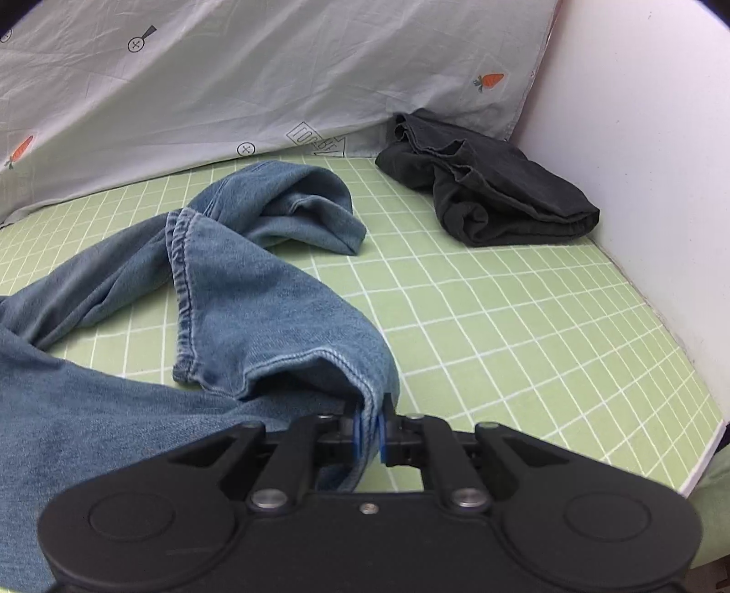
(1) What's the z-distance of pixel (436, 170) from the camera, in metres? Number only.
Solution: 0.414
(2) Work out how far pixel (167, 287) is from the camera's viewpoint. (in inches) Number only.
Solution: 11.4
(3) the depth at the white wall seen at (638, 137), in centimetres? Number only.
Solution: 35.8
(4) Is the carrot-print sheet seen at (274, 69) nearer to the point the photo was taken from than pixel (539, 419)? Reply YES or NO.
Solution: NO.
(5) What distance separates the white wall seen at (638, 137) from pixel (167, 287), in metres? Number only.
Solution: 0.680
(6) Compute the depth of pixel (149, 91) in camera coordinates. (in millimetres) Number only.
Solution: 354
